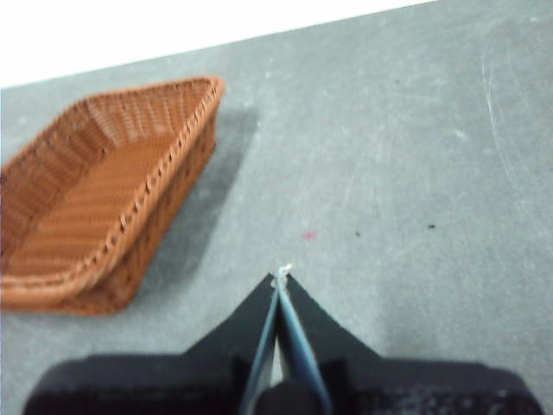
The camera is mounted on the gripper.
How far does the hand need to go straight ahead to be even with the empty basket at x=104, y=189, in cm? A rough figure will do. 27 centimetres
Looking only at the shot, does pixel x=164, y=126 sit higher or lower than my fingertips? Higher
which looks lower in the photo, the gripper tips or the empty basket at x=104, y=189 The gripper tips
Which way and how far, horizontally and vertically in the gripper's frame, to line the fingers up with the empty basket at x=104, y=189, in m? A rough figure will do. Left: 0.18 metres and down: 0.06 metres
